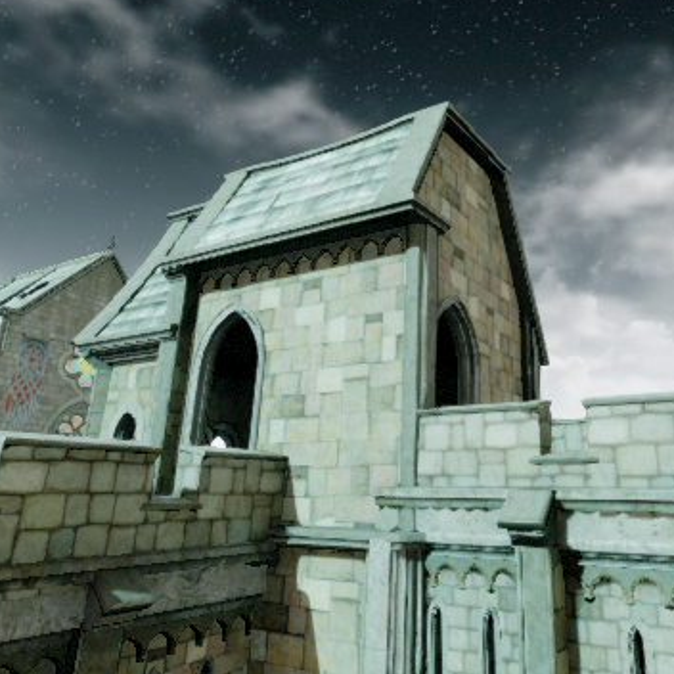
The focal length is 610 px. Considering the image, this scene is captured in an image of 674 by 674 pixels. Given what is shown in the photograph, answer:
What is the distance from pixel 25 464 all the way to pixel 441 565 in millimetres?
5943

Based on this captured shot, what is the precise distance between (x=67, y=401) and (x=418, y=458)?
39457mm

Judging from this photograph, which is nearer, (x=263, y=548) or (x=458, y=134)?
(x=263, y=548)

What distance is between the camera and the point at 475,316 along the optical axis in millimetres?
13280

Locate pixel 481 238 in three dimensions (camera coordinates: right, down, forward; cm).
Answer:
(348, -236, 1401)

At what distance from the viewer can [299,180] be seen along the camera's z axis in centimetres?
1413

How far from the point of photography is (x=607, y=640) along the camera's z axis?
320 inches

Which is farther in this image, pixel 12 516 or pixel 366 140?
pixel 366 140

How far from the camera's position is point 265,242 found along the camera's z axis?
12906 mm

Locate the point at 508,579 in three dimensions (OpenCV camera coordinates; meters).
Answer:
(2.61, 3.56, 9.15)

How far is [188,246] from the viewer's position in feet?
48.1

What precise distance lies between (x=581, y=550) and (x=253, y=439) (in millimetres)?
6635

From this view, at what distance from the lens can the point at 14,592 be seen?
843 centimetres

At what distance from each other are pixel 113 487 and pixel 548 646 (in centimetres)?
629

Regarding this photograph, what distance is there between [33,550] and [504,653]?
6.41m

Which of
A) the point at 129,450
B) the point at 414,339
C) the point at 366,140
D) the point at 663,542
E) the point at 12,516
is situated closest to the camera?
the point at 663,542

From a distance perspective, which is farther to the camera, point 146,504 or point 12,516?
point 146,504

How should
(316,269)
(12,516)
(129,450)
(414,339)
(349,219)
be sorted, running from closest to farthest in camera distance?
(12,516), (129,450), (414,339), (349,219), (316,269)

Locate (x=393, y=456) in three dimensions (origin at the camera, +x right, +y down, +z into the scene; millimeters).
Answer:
(1047, 1992, 10645)

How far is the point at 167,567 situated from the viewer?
993 centimetres

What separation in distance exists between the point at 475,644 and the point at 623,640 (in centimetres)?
221

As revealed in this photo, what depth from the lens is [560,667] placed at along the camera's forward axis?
8153 millimetres

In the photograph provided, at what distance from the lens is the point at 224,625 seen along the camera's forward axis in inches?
432
